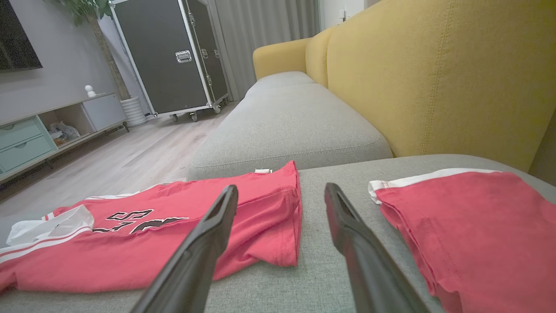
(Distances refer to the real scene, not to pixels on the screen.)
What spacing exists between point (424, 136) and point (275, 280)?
47.5 centimetres

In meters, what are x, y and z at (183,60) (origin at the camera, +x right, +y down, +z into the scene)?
(-1.001, -1.201, 2.231)

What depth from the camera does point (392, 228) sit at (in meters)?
0.218

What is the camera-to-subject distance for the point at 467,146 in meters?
0.452

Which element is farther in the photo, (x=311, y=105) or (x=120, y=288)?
(x=311, y=105)

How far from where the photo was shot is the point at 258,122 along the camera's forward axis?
0.702 m

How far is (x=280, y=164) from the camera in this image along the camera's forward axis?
533 millimetres

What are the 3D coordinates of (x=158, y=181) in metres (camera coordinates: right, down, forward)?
(-0.731, 0.043, 1.294)

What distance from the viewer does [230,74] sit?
3.293m

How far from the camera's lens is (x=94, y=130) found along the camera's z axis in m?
2.194

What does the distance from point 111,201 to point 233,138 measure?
339 millimetres

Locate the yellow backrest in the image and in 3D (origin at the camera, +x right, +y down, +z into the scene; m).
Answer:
[434, 65], at (0.304, -0.212, 0.407)

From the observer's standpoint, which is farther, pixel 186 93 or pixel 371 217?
pixel 186 93

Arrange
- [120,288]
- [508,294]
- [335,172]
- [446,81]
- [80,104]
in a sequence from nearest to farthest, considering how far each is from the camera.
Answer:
[508,294] < [120,288] < [335,172] < [446,81] < [80,104]

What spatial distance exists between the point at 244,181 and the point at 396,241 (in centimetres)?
24.0

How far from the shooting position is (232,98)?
3439 millimetres

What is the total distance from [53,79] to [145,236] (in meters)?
3.058

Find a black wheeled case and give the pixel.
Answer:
(173, 52)

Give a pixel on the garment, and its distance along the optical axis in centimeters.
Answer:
(130, 252), 23.2 centimeters

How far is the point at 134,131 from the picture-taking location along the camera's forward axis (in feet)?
8.747
